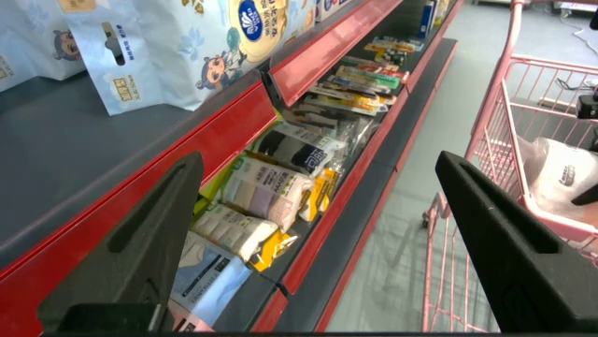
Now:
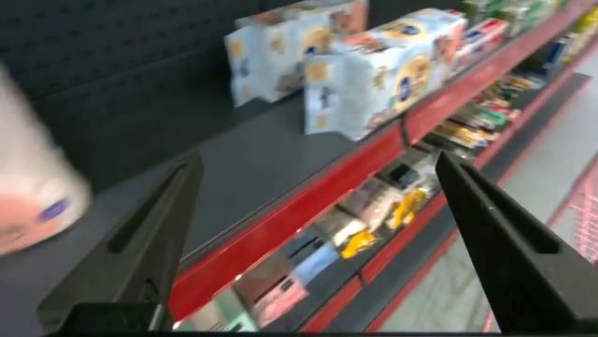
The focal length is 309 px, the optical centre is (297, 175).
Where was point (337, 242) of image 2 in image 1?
[246, 255]
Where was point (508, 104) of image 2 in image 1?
[398, 68]
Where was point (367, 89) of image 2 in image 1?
[174, 11]
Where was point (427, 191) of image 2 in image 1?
[338, 169]
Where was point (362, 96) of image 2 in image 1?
[171, 28]
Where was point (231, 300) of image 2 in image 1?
out of view
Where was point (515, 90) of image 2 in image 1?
[401, 54]
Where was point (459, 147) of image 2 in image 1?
[362, 116]
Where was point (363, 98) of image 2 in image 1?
[174, 31]
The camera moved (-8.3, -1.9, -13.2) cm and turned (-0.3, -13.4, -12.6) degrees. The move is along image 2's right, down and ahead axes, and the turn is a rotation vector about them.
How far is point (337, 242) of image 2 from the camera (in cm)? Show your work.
Same point in image 1: (246, 255)
Lens distortion: small
Without the rotation = (246, 255) rotated by (0.3, 13.4, 12.6) degrees = (302, 247)
Disparity in x = 302 - 337 = -35 px
Pixels from centre = 302 - 297 = 5 px
Depth = (focal length * move right - pixels from centre * move ahead) / disparity = (309 * (-8.3) - 5 * (-13.2)) / (-35) = (-2564.7 - (-66)) / (-35) = -2498.7 / (-35) = 71.4 cm
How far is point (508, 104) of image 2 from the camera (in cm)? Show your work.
Same point in image 1: (398, 68)
Lens distortion: small
Without the rotation = (398, 68) rotated by (0.3, 13.4, 12.6) degrees = (511, 89)
Disparity in y = 89 - 104 = -15 px
Pixels from centre = 89 - 175 = -86 px
Depth = (focal length * move down - pixels from centre * move ahead) / disparity = (309 * (-1.9) - (-86) * (-13.2)) / (-15) = (-587.1 - 1135.2) / (-15) = -1722.3 / (-15) = 114.8 cm
